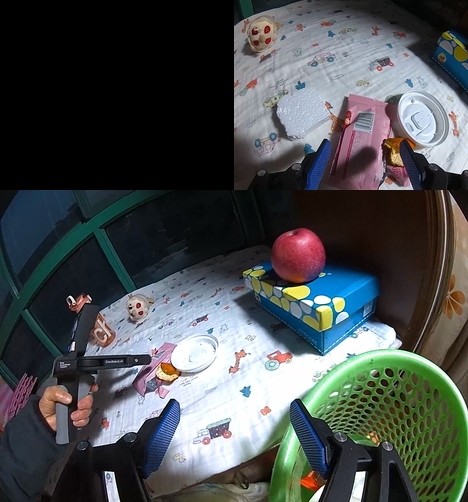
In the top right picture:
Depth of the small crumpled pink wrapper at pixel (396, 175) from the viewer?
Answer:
12.5 cm
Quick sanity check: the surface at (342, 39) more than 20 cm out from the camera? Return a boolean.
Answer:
true
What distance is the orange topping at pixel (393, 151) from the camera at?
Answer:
13.2 cm
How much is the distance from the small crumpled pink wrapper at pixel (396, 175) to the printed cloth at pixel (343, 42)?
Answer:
26.4 cm
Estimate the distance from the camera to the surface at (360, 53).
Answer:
25.0 cm
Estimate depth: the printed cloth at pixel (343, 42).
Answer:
26.8 cm
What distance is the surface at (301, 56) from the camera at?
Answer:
23.9 cm
